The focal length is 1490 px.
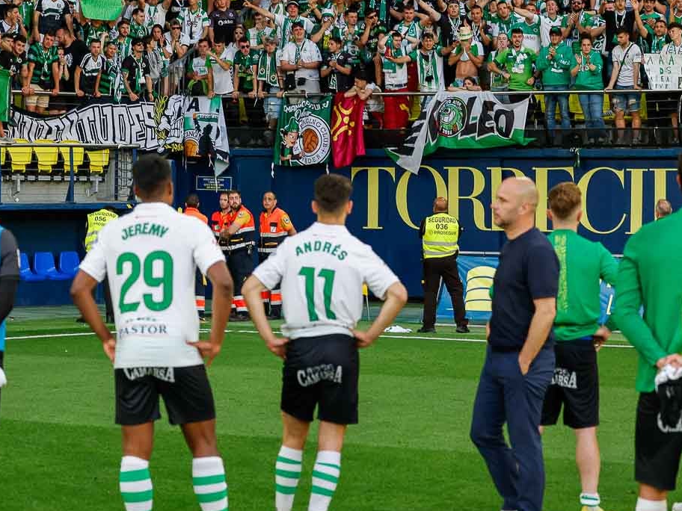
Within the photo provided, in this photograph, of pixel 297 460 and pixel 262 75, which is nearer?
pixel 297 460

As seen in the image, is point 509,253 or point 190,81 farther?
point 190,81

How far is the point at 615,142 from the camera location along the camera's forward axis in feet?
86.8

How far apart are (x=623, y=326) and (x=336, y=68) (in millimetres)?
21418

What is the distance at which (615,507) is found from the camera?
9.76m

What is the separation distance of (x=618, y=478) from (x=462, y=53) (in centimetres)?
1700

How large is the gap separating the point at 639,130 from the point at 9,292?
63.9 ft

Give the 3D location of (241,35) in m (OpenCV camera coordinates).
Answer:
(-1.88, -4.15, 28.09)

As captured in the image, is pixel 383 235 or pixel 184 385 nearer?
pixel 184 385

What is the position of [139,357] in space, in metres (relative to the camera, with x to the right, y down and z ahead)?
(-1.05, 0.53, 7.78)

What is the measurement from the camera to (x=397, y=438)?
498 inches

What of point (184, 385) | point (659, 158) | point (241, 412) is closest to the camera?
point (184, 385)

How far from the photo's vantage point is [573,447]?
12.2 metres

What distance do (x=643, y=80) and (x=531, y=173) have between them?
109 inches

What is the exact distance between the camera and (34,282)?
28.0 meters

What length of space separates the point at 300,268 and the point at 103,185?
832 inches

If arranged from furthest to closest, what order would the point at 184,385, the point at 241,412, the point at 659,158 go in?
the point at 659,158 → the point at 241,412 → the point at 184,385

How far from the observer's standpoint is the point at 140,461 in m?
7.86

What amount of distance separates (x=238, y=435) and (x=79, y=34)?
16934 millimetres

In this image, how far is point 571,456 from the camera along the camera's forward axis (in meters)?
11.7

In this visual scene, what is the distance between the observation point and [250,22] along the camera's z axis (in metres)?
29.0

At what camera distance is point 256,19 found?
2850 centimetres

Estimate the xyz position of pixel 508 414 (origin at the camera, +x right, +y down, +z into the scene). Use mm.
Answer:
(944, 893, 8399)
